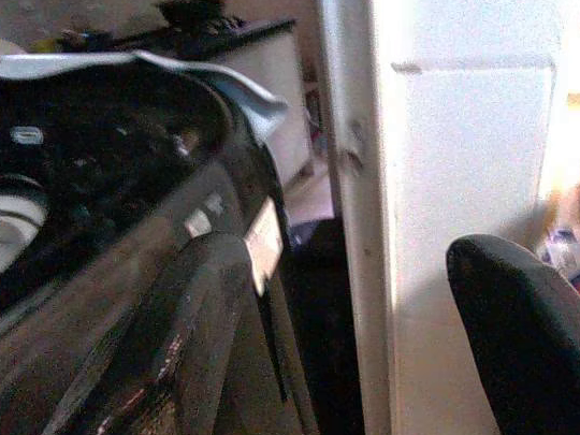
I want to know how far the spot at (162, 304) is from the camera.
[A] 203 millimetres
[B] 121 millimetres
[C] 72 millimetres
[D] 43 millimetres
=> [C] 72 millimetres
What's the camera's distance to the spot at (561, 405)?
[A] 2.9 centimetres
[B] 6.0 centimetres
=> [B] 6.0 centimetres
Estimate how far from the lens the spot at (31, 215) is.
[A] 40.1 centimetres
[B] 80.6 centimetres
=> [A] 40.1 centimetres
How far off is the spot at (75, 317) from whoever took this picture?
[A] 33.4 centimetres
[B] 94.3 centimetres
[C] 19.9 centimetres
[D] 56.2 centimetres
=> [C] 19.9 centimetres
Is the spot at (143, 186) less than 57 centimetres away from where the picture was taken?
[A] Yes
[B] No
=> [A] Yes
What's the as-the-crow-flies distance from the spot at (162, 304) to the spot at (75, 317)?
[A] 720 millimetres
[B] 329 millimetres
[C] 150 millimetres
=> [C] 150 millimetres
